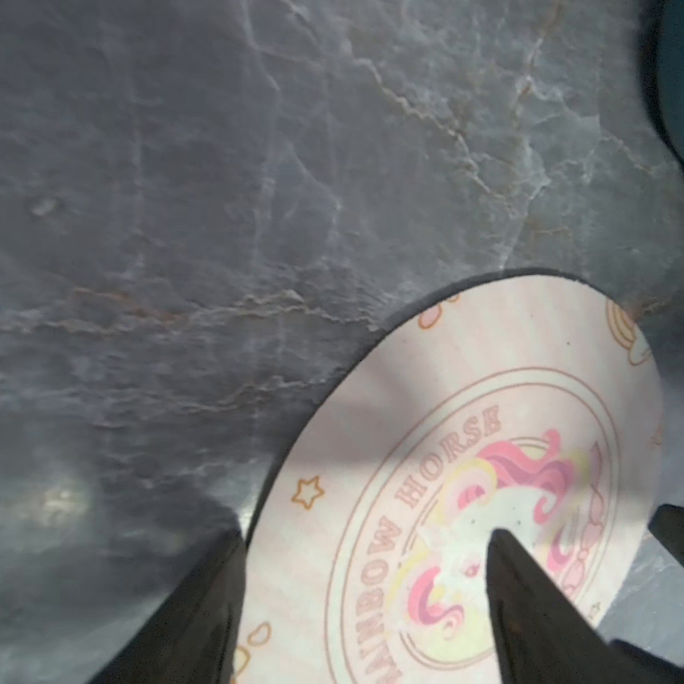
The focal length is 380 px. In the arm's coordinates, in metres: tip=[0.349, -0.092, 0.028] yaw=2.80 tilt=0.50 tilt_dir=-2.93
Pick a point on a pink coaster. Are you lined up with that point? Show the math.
Pink coaster: pixel (490, 423)
Going straight down, the gripper lands at: (340, 530)
Error right in the image ≈ 0.049 m
Error up in the image ≈ 0.020 m
Image right, in the arm's axes = (cos(yaw), sin(yaw)) = (cos(2.80), sin(2.80)) = (-0.942, 0.335)
Image up, in the arm's axes = (-sin(yaw), cos(yaw)) = (-0.335, -0.942)
Move = error right × image right + error up × image up = 0.049 × (-0.942, 0.335) + 0.020 × (-0.335, -0.942) = (-0.053, -0.002) m
New position = tip + move = (0.349, -0.092) + (-0.053, -0.002) = (0.296, -0.094) m
Length of the move = √((-0.053)² + (-0.002)²) = 0.053 m
Lined up (within 0.02 m)? 0.053 ≥ 0.02, so no
